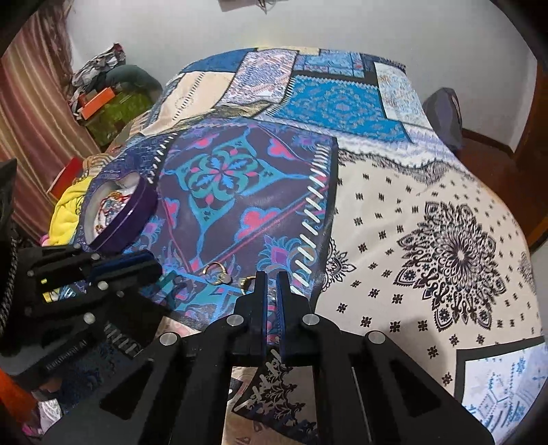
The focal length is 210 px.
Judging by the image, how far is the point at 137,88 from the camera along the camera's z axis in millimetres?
1154

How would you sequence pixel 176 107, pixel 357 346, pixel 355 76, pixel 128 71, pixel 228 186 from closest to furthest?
pixel 357 346
pixel 228 186
pixel 355 76
pixel 176 107
pixel 128 71

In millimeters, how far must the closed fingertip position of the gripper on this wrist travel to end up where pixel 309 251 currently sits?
47

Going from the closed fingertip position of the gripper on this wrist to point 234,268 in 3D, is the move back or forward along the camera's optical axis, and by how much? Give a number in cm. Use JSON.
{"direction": "forward", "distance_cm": 3.7}

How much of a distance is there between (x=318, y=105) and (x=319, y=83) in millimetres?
107

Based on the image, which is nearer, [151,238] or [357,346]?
[357,346]

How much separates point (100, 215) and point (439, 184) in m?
0.361

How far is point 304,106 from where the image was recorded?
384 mm

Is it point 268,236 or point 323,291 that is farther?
point 268,236

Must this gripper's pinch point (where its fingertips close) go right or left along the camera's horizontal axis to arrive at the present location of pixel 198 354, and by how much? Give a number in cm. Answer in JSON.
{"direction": "left", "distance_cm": 2.4}

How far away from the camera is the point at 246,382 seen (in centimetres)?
11.5

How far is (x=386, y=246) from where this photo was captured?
13.9cm

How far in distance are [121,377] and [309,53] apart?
75.4 cm

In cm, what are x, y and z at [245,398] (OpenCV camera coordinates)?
(-1.4, 11.0, 10.2)

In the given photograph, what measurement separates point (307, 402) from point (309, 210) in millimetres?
137

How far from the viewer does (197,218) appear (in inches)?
7.31

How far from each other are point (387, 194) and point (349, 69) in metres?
0.483

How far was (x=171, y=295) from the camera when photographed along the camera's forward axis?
15.9cm

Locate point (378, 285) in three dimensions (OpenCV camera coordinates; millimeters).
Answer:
(70, 37, 116)

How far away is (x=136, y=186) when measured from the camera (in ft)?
0.606

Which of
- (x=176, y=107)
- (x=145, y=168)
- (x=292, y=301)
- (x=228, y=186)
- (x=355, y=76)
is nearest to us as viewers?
(x=292, y=301)

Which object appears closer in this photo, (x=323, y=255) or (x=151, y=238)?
(x=323, y=255)

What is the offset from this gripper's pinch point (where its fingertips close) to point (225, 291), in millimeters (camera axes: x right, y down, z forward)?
(-34, 14, 29)

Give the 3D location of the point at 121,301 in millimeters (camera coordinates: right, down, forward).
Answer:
(-94, 48, 107)

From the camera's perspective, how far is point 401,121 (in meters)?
0.336

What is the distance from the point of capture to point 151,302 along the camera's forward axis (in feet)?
0.508

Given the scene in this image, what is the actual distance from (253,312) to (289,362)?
27 mm
